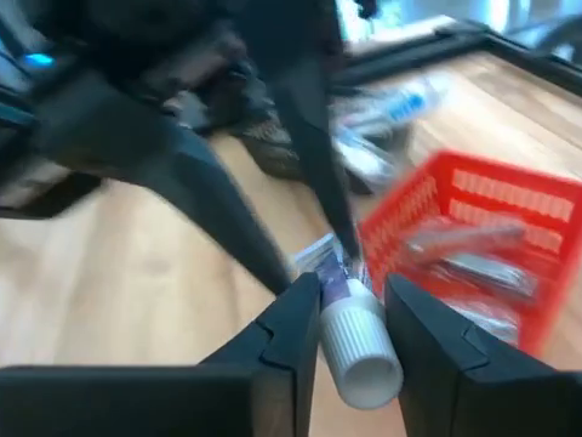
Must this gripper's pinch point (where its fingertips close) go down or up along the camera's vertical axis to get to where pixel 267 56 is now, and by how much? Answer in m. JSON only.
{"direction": "up", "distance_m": 0.062}

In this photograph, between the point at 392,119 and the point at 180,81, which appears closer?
the point at 180,81

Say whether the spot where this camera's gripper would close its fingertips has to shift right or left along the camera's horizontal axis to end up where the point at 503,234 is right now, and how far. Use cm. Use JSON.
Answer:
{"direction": "right", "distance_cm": 12.3}

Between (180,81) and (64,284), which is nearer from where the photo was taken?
(180,81)

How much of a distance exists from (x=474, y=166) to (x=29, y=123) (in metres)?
0.25

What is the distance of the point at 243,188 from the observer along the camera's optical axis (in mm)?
403

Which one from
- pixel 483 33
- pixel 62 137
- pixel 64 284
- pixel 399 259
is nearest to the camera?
pixel 62 137

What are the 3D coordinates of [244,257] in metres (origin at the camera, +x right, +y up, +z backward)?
(-0.013, -0.011, -0.113)

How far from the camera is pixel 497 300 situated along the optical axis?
0.23 meters

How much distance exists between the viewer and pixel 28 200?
146mm

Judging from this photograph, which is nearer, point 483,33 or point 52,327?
point 52,327

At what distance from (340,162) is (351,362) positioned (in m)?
0.06

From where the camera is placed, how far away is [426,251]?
25.6 cm

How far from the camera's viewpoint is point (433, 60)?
52.7cm

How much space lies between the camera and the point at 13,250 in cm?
41.8

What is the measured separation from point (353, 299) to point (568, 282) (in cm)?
14.1

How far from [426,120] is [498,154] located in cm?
9.8

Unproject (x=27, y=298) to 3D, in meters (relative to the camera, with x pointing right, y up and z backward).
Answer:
(-0.227, -0.069, -0.356)

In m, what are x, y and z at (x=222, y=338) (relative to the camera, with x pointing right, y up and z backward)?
(-0.046, -0.081, -0.272)

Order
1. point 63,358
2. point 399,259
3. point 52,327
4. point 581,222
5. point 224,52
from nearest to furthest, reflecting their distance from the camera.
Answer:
point 224,52, point 581,222, point 399,259, point 63,358, point 52,327

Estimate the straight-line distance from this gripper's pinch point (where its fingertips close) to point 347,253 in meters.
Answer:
0.01

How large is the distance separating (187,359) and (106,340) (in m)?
0.07

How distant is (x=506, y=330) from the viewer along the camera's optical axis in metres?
0.21

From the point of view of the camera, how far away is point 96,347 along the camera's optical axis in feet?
0.96

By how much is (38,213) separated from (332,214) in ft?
0.38

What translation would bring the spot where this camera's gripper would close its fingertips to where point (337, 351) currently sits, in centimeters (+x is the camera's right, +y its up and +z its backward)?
(-0.9, -0.9, 2.4)

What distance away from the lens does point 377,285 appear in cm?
25.7
